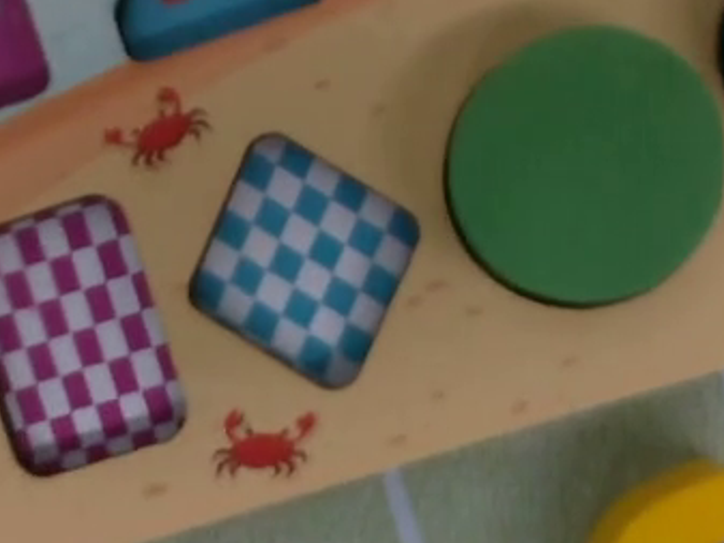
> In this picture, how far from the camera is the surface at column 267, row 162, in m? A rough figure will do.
0.20 m
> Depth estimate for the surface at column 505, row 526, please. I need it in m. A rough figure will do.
0.20 m
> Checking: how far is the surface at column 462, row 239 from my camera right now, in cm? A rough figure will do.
20 cm
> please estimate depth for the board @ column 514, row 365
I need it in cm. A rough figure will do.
20 cm
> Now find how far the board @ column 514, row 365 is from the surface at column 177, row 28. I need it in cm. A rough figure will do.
7 cm
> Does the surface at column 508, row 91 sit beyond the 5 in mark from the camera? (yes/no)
yes
